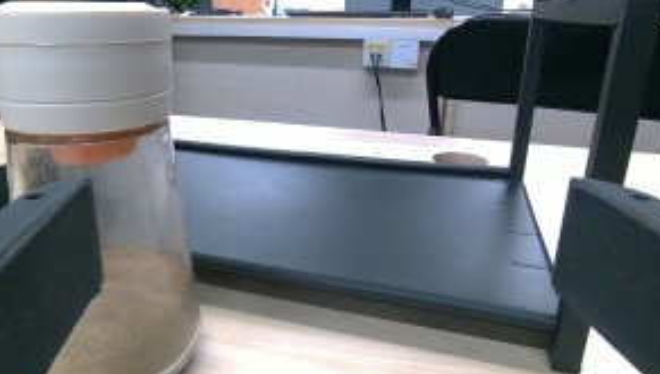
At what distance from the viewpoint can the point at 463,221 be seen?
37.5cm

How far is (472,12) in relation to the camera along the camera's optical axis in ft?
6.150

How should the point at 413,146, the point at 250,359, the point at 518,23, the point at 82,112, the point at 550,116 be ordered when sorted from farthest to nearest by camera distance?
the point at 550,116 → the point at 518,23 → the point at 413,146 → the point at 250,359 → the point at 82,112

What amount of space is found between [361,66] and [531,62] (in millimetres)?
1251

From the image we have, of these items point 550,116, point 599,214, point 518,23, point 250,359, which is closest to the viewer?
point 599,214

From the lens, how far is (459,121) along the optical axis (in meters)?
1.607

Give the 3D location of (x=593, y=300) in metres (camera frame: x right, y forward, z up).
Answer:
(0.053, 0.106, -0.023)

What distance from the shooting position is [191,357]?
24.4 cm

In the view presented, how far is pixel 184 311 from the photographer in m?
0.218

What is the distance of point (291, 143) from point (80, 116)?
17.71 inches

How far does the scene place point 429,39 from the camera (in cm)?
153.5

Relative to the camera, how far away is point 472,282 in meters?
0.294

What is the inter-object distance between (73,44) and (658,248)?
161 mm

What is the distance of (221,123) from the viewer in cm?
70.4

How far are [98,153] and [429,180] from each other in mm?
338

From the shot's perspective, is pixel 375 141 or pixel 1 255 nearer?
pixel 1 255

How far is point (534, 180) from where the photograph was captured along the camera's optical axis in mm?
528

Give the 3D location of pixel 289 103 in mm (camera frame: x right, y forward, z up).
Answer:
(-147, 1726, 296)

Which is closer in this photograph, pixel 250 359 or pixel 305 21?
pixel 250 359

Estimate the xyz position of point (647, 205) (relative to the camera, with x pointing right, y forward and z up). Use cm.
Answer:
(5.8, 9.7, -0.3)

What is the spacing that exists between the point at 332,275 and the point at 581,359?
12.8 cm

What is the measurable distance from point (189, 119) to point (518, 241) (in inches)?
20.70

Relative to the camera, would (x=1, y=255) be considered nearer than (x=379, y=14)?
Yes
